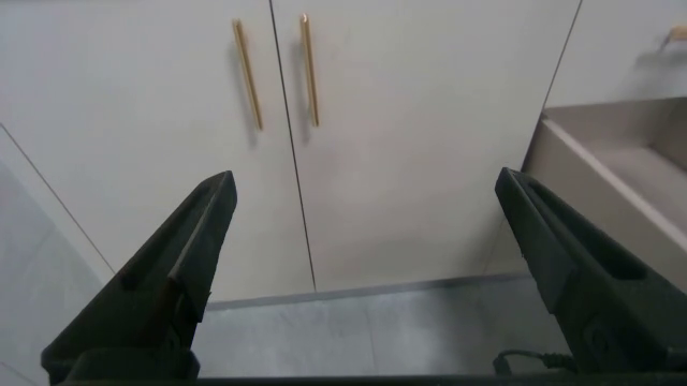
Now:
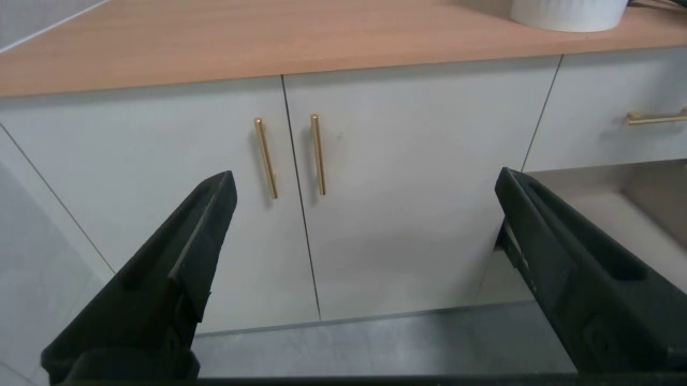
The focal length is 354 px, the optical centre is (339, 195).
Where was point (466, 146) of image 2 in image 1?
[481, 70]
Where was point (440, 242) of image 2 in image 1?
[449, 197]
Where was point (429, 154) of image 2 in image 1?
[439, 80]
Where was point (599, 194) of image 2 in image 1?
[625, 148]
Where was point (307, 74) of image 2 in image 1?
out of view
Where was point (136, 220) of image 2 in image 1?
[100, 158]
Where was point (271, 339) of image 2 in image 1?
[261, 315]
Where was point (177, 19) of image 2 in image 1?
out of view
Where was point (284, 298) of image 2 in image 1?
[275, 264]
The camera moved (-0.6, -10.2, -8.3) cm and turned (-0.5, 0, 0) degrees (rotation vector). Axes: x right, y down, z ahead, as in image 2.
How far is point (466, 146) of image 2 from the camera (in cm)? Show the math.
Match in image 1: (481, 70)
Lens distortion: small
Without the rotation = (481, 70) rotated by (0.5, 0, 0) degrees = (481, 67)
Parallax in y = 67 - 146 = -79 px
Pixels from centre = 67 - 195 = -128 px
Depth = (focal length * move down - pixels from centre * move ahead) / parallax = (354 * (-10.2) - (-128) * (-8.3)) / (-79) = (-3610.8 - 1062.4) / (-79) = -4673.2 / (-79) = 59.2 cm
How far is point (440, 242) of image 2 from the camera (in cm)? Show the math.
Match in image 1: (449, 197)
Lens distortion: small
Without the rotation = (449, 197) rotated by (0.5, 0, 0) degrees = (449, 194)
Parallax in y = 194 - 242 = -48 px
Pixels from centre = 194 - 195 = -1 px
Depth = (focal length * move down - pixels from centre * move ahead) / parallax = (354 * (-10.2) - (-1) * (-8.3)) / (-48) = (-3610.8 - 8.3) / (-48) = -3619.1 / (-48) = 75.4 cm
